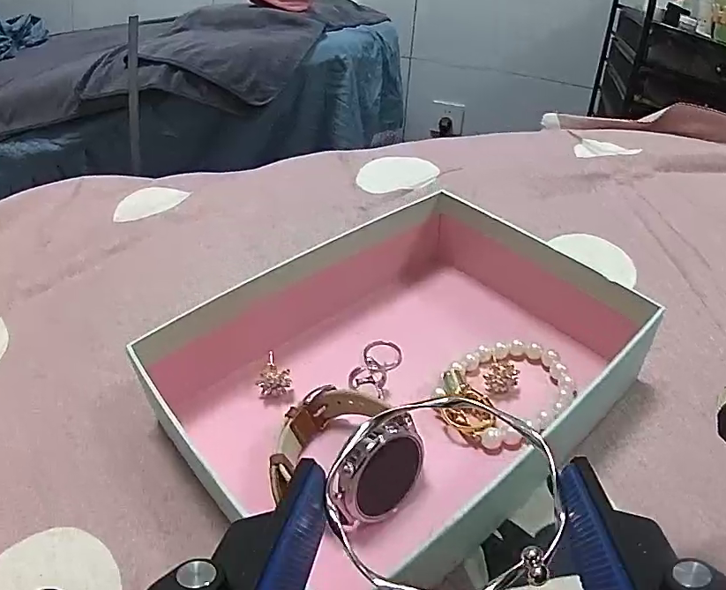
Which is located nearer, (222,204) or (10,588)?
(10,588)

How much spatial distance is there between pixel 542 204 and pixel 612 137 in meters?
0.183

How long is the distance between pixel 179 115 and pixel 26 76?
0.482m

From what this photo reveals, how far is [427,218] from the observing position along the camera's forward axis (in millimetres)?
317

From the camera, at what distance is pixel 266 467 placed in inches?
8.87

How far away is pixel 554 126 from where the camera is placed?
57.5cm

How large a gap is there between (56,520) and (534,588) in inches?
7.77

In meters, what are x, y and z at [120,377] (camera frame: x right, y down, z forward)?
(-0.128, 0.041, 0.262)

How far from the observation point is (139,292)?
0.319 m

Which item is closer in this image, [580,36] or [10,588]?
[10,588]

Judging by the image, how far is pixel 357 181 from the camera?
435 millimetres

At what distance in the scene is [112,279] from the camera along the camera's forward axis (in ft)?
1.082

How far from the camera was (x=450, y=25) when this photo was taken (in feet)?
4.166

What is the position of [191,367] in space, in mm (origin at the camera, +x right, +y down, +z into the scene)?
(-82, 33, 248)

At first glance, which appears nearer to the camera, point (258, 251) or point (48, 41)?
point (258, 251)

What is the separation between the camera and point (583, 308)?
0.867 feet

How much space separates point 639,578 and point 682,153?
0.493m
